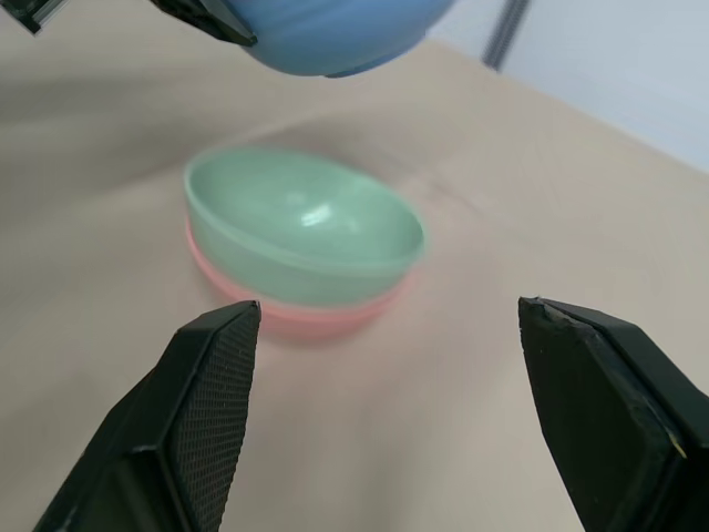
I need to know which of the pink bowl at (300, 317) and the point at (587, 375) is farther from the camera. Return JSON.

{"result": "pink bowl at (300, 317)"}

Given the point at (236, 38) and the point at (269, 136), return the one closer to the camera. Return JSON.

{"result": "point at (236, 38)"}

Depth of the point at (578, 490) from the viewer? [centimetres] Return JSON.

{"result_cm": 7.3}

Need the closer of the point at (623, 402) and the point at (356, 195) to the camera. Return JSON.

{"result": "point at (623, 402)"}

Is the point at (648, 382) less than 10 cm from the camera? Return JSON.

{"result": true}

